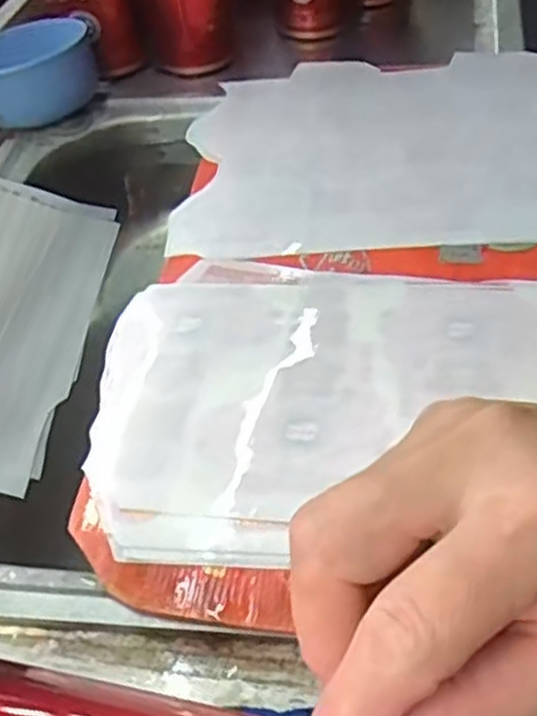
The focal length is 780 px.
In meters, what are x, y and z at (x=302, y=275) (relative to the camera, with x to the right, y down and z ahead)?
(0.021, -0.050, 0.479)

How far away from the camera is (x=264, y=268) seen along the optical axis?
487mm

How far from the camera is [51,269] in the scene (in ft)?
1.83

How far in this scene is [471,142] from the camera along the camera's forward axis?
55.4 centimetres

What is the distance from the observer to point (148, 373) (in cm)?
43.9

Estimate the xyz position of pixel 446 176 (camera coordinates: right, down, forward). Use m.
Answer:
(0.123, -0.125, 0.533)

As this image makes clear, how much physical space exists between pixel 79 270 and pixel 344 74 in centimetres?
26.8

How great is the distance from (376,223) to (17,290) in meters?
0.25

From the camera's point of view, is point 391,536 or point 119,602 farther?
point 119,602

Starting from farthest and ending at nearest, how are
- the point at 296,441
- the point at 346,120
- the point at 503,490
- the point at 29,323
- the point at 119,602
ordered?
the point at 346,120 → the point at 29,323 → the point at 296,441 → the point at 119,602 → the point at 503,490

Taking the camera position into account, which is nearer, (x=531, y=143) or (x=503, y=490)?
(x=503, y=490)

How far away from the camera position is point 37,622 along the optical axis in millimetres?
351

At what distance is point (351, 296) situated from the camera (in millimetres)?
458

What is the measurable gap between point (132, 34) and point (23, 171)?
0.514 ft

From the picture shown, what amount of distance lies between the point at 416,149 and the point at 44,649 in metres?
0.41

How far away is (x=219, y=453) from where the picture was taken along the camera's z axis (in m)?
0.39

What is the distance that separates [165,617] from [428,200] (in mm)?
322

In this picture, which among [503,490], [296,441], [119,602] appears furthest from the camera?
[296,441]

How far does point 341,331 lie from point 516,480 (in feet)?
0.89

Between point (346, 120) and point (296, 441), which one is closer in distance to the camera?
point (296, 441)

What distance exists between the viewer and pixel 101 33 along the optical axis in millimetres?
652

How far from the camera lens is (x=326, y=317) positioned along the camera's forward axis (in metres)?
0.44

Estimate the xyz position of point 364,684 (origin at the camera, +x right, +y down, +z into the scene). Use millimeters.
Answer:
(20, 68, 160)
